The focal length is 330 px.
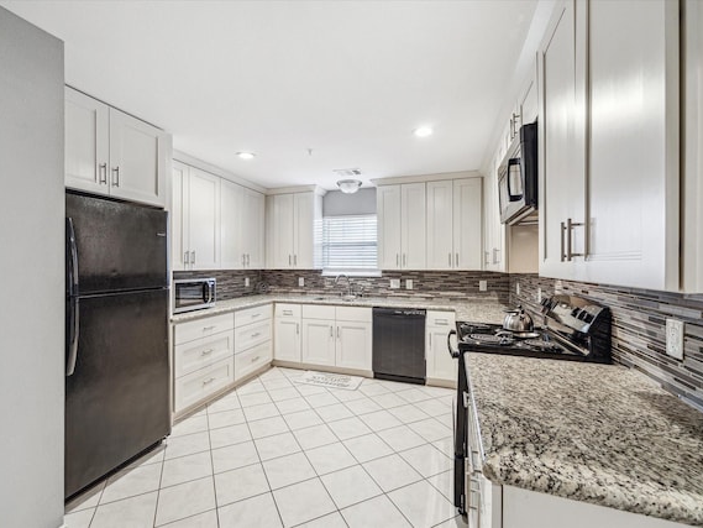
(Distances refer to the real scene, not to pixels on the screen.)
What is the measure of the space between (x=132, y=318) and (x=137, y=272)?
0.97ft

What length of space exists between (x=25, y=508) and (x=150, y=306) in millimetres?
1131

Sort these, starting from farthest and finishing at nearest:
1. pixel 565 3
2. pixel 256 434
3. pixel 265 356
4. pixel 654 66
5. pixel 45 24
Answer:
1. pixel 265 356
2. pixel 256 434
3. pixel 45 24
4. pixel 565 3
5. pixel 654 66

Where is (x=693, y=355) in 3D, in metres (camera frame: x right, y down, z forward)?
(0.97, 0.26, 0.97)

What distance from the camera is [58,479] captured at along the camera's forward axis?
1.57 meters

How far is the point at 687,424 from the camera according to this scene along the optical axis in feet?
2.87

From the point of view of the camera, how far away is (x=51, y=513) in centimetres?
154

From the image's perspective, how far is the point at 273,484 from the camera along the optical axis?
196 cm

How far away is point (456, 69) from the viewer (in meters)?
1.80

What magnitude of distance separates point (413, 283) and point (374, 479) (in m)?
2.53

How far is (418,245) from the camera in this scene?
13.1 ft

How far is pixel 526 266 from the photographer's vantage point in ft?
8.42

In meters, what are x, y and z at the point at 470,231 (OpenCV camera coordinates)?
(1.32, -0.36, 3.78)

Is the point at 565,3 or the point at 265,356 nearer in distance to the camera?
the point at 565,3

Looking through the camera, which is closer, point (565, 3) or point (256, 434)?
point (565, 3)

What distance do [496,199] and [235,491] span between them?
2.91 m

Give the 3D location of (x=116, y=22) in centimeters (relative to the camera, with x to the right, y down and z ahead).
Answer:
(-101, -104, 141)

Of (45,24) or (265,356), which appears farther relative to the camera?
(265,356)

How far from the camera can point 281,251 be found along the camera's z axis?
14.8ft

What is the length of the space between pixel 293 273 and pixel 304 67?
3.26m

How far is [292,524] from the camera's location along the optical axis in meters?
1.67

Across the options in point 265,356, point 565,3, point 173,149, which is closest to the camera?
point 565,3

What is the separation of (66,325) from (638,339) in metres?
2.53
